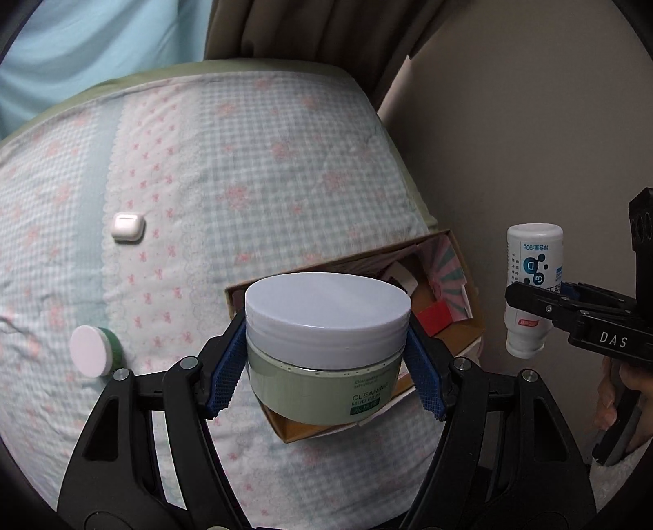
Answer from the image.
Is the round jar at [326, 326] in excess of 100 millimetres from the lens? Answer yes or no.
no
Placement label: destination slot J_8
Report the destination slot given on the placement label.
The destination slot is J_8.
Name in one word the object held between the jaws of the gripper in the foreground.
jar
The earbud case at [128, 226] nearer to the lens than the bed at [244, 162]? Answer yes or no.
yes
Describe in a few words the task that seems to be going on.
moving containers with handheld grippers
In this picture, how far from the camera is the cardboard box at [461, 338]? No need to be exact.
312 millimetres
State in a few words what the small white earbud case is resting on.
on the patterned bed sheet
